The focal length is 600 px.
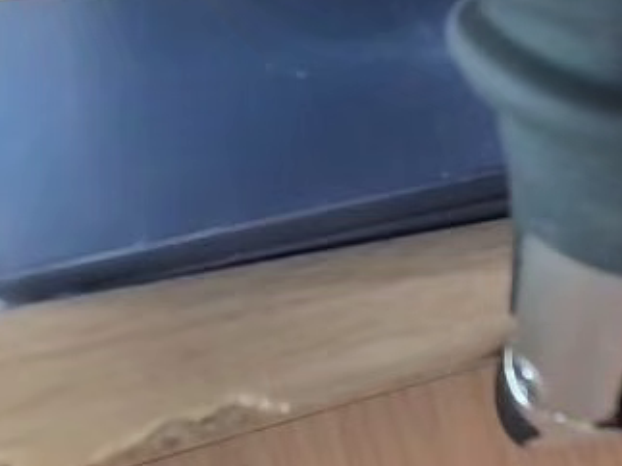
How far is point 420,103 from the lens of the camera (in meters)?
0.100

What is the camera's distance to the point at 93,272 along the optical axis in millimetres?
84

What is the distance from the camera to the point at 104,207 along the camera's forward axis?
8.7cm

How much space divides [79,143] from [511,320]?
2.79 inches

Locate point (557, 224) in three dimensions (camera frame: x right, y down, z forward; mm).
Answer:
(26, -1, 66)

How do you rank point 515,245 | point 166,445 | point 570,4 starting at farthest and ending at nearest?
point 166,445
point 515,245
point 570,4

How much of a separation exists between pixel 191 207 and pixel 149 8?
0.041 meters

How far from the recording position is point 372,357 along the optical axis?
0.326ft

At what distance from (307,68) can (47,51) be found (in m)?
0.044

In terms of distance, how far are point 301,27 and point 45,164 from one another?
0.050 metres

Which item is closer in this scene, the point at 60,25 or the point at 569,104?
the point at 569,104

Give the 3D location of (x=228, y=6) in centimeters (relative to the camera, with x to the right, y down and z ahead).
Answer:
(-1.5, -4.1, 10.6)

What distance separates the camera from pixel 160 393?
94 mm

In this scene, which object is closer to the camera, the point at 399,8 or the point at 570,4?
the point at 570,4

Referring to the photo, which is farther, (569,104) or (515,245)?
(515,245)

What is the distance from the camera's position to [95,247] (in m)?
0.084

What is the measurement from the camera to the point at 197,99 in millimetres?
97

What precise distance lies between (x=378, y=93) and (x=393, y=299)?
0.034m

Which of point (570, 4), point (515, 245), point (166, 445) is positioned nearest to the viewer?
point (570, 4)

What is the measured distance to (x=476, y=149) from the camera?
9.6 cm

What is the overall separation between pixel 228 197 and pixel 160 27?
3.6 centimetres

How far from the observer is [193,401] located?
0.096m

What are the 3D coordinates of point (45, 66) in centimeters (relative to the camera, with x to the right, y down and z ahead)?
(-4.4, -2.8, 9.6)
